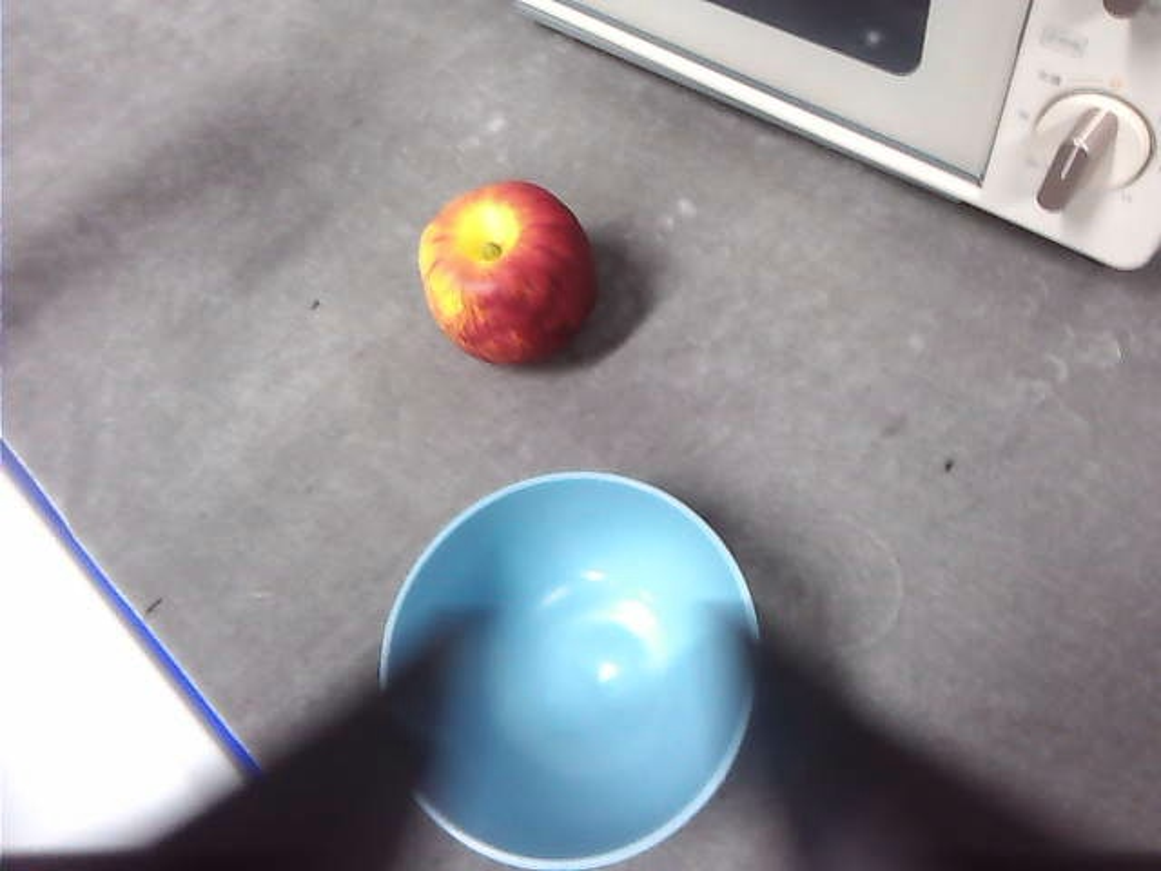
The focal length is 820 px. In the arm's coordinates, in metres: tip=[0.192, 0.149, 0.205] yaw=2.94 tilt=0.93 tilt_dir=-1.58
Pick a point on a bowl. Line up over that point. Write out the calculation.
Bowl: pixel (586, 730)
Spot straight below the gripper: (709, 773)
Gap right in the image ≈ -0.045 m
Gap up in the image ≈ 0.018 m
Image right, in the arm's axes = (cos(yaw), sin(yaw)) = (cos(2.94), sin(2.94)) = (-0.980, 0.200)
Image up, in the arm's axes = (-sin(yaw), cos(yaw)) = (-0.200, -0.980)
Move = gap right · image right + gap up · image up = -0.045 · (-0.980, 0.200) + 0.018 · (-0.200, -0.980) = (0.041, -0.027) m
Goal = tip + move = (0.192, 0.149) + (0.041, -0.027) = (0.233, 0.122) m
Distance to move = √(0.041² + (-0.027)²) = 0.049 m
Lined up to begin with (within 0.02 m)? 0.049 ≥ 0.02, so no
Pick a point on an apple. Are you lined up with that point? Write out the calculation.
Apple: pixel (505, 254)
Spot straight below the gripper: (709, 773)
Gap right in the image ≈ -0.065 m
Gap up in the image ≈ 0.188 m
Image right, in the arm's axes = (cos(yaw), sin(yaw)) = (cos(2.94), sin(2.94)) = (-0.980, 0.200)
Image up, in the arm's axes = (-sin(yaw), cos(yaw)) = (-0.200, -0.980)
Move = gap right · image right + gap up · image up = -0.065 · (-0.980, 0.200) + 0.188 · (-0.200, -0.980) = (0.026, -0.197) m
Goal = tip + move = (0.192, 0.149) + (0.026, -0.197) = (0.218, -0.048) m
Distance to move = √(0.026² + (-0.197)²) = 0.199 m
Lined up (within 0.02 m)? 0.199 ≥ 0.02, so no
